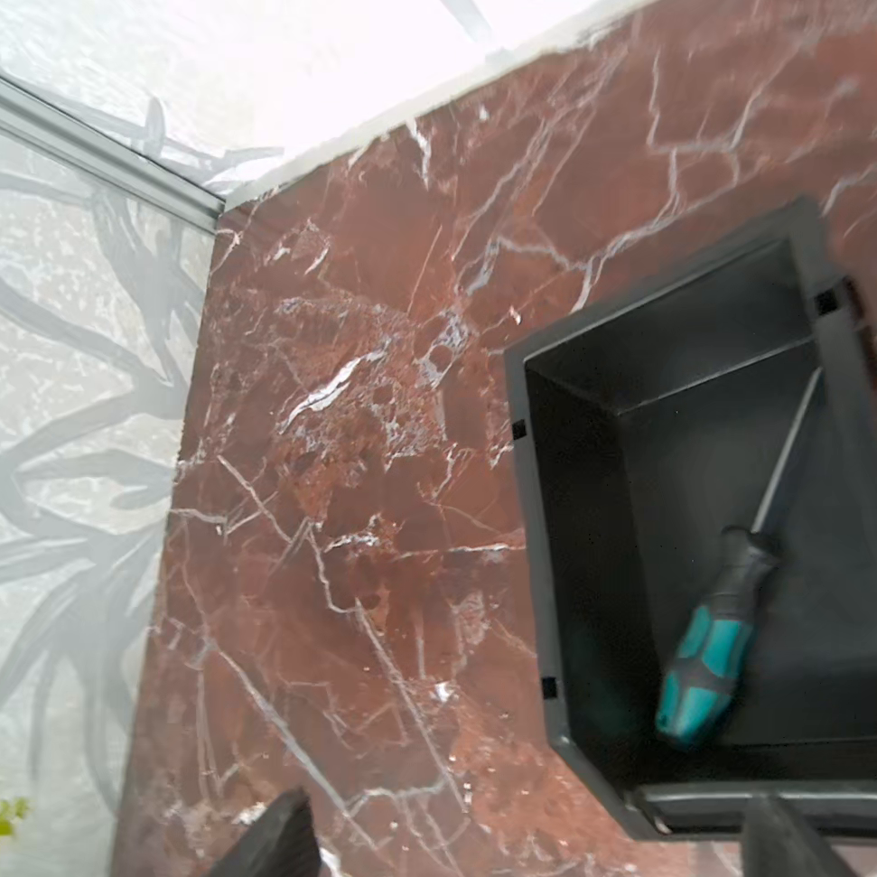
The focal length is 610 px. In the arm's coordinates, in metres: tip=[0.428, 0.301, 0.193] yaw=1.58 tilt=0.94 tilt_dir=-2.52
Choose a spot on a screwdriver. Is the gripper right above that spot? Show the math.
Screwdriver: pixel (717, 630)
Going straight down, the gripper lands at: (804, 712)
Error right in the image ≈ -0.022 m
Error up in the image ≈ 0.028 m
Image right, in the arm's axes = (cos(yaw), sin(yaw)) = (cos(1.58), sin(1.58)) = (-0.009, 1.000)
Image up, in the arm's axes = (-sin(yaw), cos(yaw)) = (-1.000, -0.009)
Move = error right · image right + error up · image up = -0.022 · (-0.009, 1.000) + 0.028 · (-1.000, -0.009) = (-0.028, -0.022) m
Goal = tip + move = (0.428, 0.301) + (-0.028, -0.022) = (0.400, 0.279) m
Distance to move = √((-0.028)² + (-0.022)²) = 0.036 m
Lined up (within 0.02 m)? 0.036 ≥ 0.02, so no
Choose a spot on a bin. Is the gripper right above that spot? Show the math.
Bin: pixel (540, 538)
Going straight down, the gripper lands at: (804, 712)
Error right in the image ≈ -0.065 m
Error up in the image ≈ 0.060 m
Image right, in the arm's axes = (cos(yaw), sin(yaw)) = (cos(1.58), sin(1.58)) = (-0.009, 1.000)
Image up, in the arm's axes = (-sin(yaw), cos(yaw)) = (-1.000, -0.009)
Move = error right · image right + error up · image up = -0.065 · (-0.009, 1.000) + 0.060 · (-1.000, -0.009) = (-0.059, -0.066) m
Goal = tip + move = (0.428, 0.301) + (-0.059, -0.066) = (0.369, 0.235) m
Distance to move = √((-0.059)² + (-0.066)²) = 0.089 m
Lined up (within 0.02 m)? 0.089 ≥ 0.02, so no
